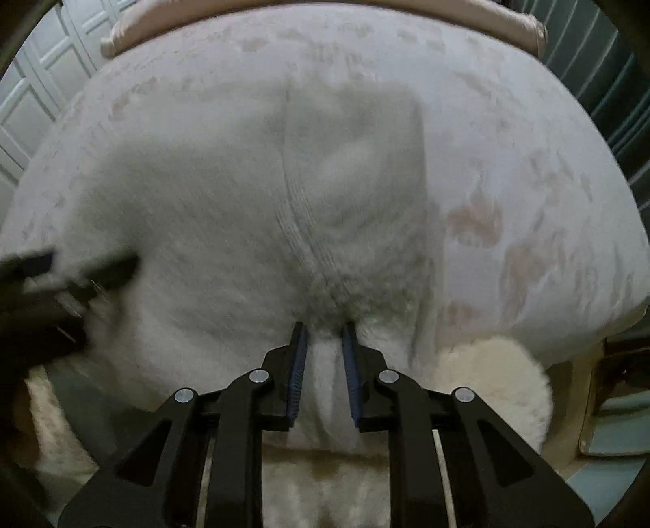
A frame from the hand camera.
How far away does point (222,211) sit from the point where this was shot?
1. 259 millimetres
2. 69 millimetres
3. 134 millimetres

3

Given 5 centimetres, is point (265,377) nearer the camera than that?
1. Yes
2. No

2

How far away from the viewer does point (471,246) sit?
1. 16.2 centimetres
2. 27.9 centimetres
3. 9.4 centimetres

1

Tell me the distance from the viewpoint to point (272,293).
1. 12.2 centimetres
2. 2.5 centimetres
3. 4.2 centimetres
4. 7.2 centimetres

1

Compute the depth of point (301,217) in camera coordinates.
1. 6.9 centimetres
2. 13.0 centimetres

2

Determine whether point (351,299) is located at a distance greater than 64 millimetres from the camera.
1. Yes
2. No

1

